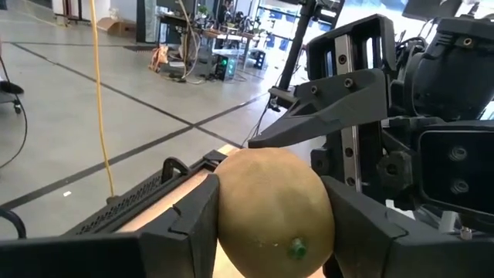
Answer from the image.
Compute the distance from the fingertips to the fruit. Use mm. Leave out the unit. 27
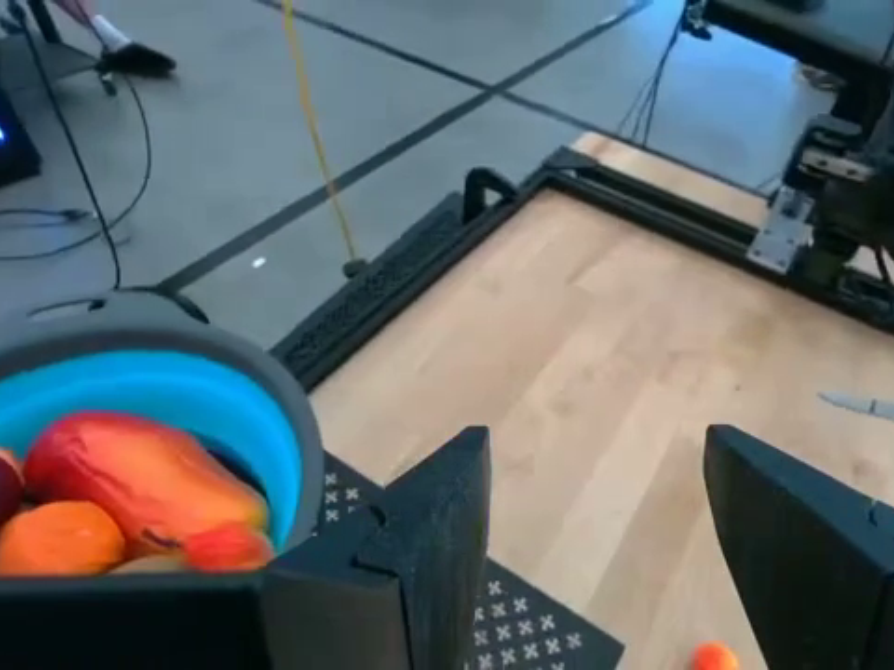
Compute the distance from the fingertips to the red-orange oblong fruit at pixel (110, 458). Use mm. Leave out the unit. 258
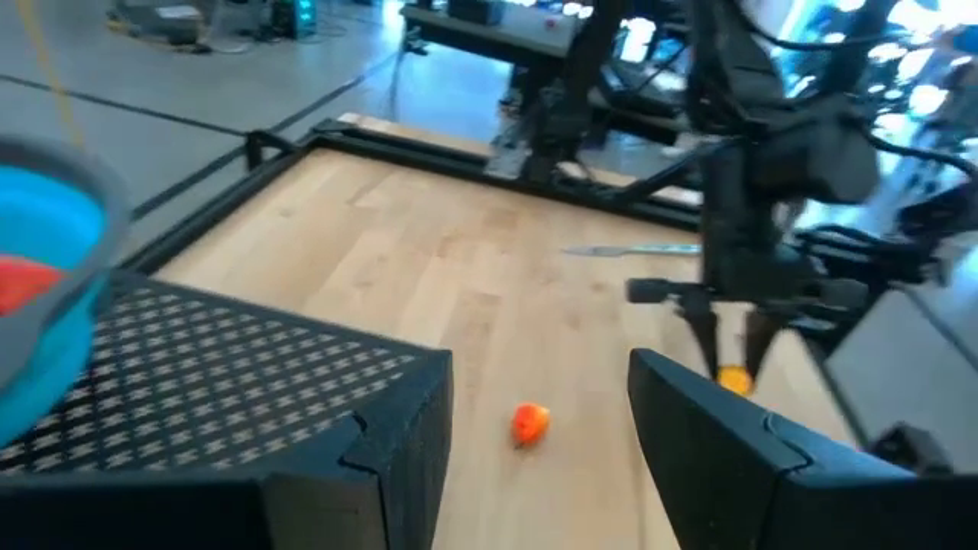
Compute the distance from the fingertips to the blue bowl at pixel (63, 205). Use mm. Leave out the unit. 263
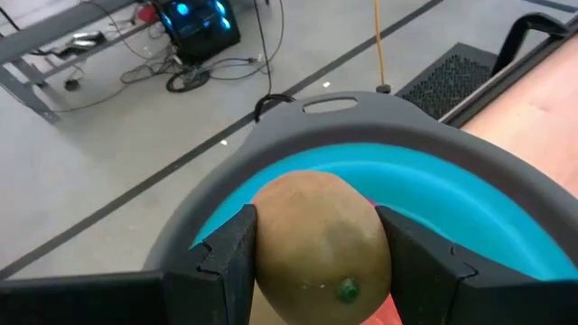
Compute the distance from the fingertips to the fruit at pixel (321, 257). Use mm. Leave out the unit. 28
